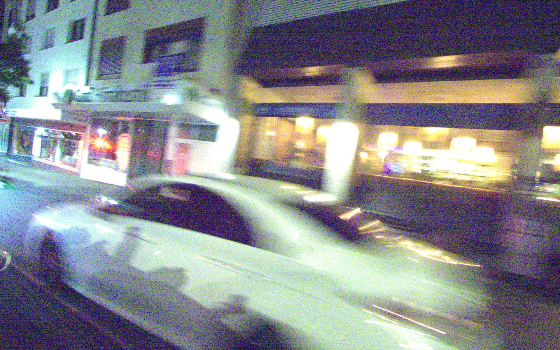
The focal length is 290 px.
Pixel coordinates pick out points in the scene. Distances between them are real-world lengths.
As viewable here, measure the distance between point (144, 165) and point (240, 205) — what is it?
12.5 meters

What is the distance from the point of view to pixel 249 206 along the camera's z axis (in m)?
2.12

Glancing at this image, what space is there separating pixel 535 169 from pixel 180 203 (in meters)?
6.09

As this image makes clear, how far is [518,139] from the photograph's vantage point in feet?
19.5

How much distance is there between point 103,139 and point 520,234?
56.6 ft

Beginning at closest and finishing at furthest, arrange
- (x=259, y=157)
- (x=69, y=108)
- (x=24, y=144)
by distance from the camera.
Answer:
(x=259, y=157) → (x=69, y=108) → (x=24, y=144)

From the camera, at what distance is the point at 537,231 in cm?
485

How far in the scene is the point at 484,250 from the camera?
5.57 meters

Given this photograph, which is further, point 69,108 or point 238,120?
point 69,108

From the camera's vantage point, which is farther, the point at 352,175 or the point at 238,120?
the point at 238,120

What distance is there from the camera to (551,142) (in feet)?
16.6

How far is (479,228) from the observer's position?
18.9ft

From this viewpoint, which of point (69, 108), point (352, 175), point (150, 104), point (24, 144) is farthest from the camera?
point (24, 144)

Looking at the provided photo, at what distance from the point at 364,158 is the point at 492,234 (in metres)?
3.24

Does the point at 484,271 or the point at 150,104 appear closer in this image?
the point at 484,271

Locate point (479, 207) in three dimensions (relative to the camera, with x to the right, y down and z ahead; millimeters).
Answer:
(4316, 524, 6276)

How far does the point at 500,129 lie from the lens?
5.93 meters

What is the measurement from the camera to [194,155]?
33.5 feet

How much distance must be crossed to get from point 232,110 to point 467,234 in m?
7.13

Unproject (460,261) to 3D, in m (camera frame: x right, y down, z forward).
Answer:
(2.64, 1.11, 4.24)

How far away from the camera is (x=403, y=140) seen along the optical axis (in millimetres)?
14352

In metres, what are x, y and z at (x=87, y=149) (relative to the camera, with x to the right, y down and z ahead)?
(-9.89, -1.64, 14.66)

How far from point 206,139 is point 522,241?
344 inches
